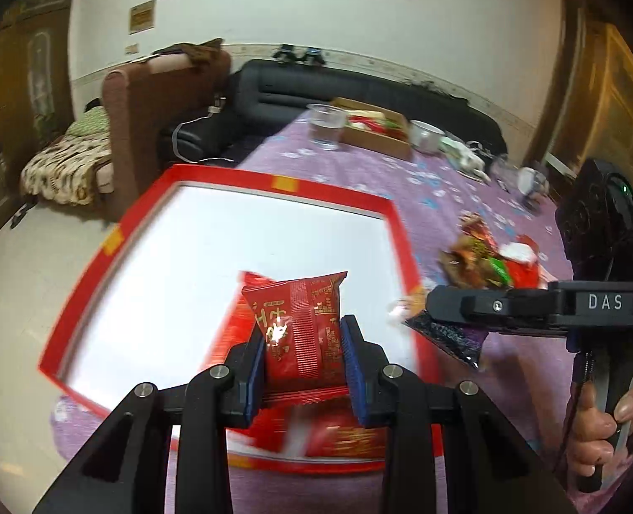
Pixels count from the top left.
Question: Tell me the depth offset from the brown armchair near column 159, row 119 to point column 164, row 163.
Answer: Around 147 millimeters.

Question: depth from camera for point column 364, row 148
Answer: Around 485 millimeters.

Question: The red-rimmed box near column 251, row 182 — depth?
Answer: Around 277 millimeters.

Question: how far is it the red snack packet near column 301, row 324 to point column 266, row 55
Answer: Around 1889 millimeters.

